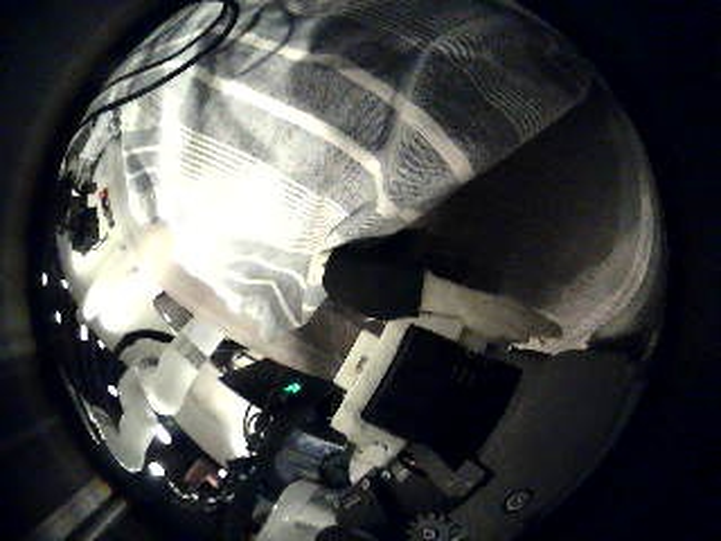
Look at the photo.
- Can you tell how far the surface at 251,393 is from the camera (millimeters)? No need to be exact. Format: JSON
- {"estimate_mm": 320}
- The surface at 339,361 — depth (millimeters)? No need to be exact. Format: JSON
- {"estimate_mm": 102}
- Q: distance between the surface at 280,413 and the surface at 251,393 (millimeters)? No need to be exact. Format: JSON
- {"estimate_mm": 107}
